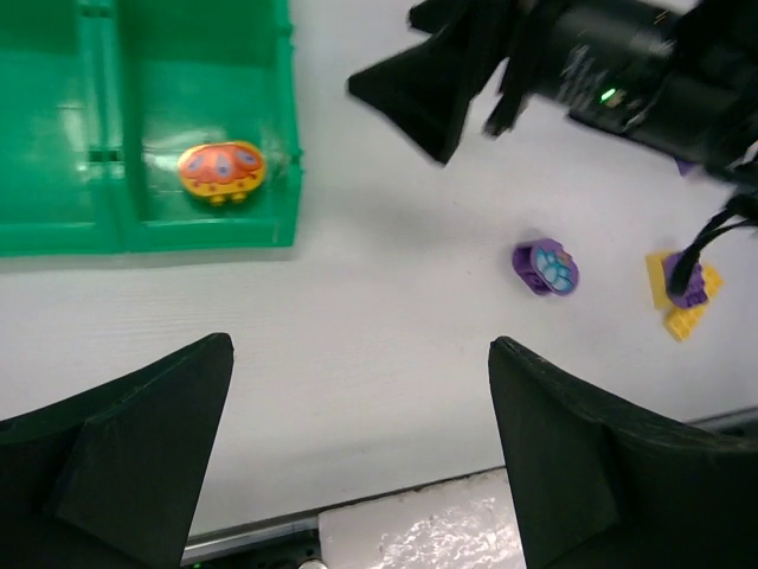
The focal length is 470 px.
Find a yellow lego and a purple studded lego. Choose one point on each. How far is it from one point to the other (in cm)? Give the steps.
Yellow lego: at (680, 323), depth: about 52.1 cm
Purple studded lego: at (546, 267), depth: about 43.6 cm
Difference across the image: about 19.5 cm
Depth difference = 52.1 - 43.6 = 8.5 cm
Distance = sqrt(difference across the image^2 + depth difference^2) = sqrt(19.5^2 + 8.5^2) = 21.3 cm
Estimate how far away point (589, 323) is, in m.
0.490
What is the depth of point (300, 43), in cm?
39.5
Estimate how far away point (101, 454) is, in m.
0.079
